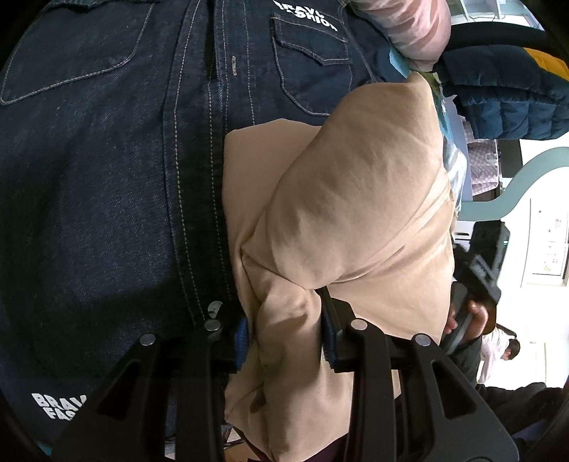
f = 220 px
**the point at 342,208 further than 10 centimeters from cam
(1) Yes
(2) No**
(2) No

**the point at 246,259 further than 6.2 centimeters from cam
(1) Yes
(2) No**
(1) Yes

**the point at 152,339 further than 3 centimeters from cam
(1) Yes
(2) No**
(1) Yes

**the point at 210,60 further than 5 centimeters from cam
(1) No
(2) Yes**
(2) Yes

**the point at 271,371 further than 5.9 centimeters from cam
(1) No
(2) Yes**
(2) Yes

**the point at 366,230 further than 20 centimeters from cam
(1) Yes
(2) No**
(2) No

